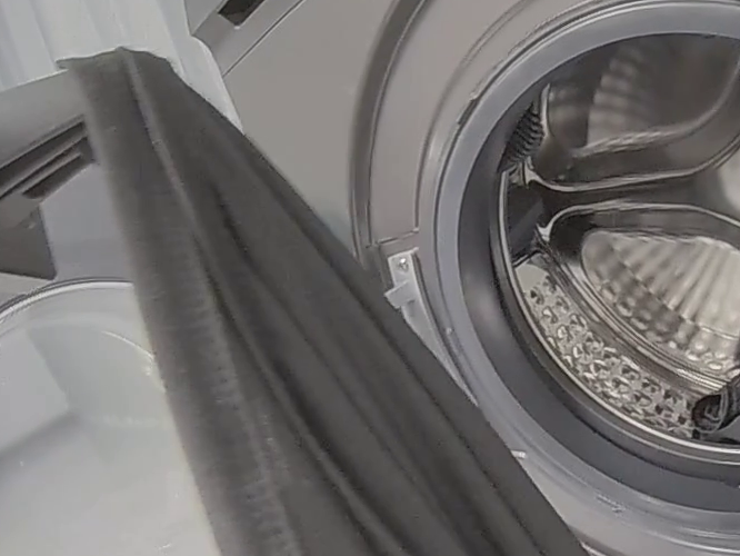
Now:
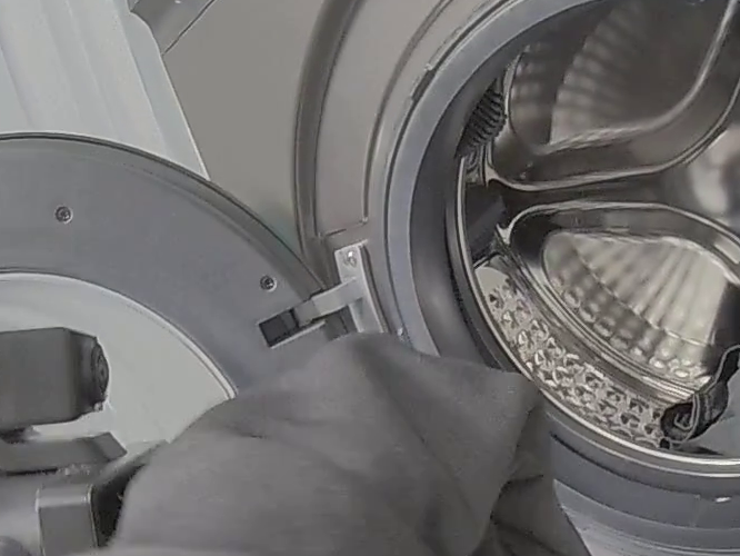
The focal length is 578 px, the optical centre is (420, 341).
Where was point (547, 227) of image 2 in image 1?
[585, 226]
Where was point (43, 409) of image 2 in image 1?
moved
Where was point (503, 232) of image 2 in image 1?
[543, 231]
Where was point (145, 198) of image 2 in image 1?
hidden
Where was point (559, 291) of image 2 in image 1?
[597, 287]
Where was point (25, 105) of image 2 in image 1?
hidden
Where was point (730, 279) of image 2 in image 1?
out of view
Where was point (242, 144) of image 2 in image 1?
[301, 160]
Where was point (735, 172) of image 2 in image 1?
out of view
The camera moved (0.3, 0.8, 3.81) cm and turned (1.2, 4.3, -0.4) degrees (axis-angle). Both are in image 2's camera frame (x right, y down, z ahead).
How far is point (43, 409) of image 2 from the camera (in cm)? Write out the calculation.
Match in image 1: it moved, so can't triangulate
Depth: about 15.2 cm
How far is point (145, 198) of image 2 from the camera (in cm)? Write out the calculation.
Match in image 1: hidden, so can't triangulate
Depth: about 31.8 cm
